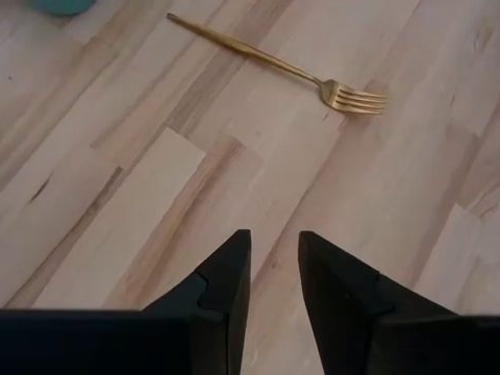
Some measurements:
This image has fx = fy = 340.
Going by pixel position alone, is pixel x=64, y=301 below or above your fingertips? below
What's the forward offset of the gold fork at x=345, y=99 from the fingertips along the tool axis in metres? about 0.237 meters
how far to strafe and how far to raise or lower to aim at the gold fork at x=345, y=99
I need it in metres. right by 0.081 meters / up by 0.027 meters
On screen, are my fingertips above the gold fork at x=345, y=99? no
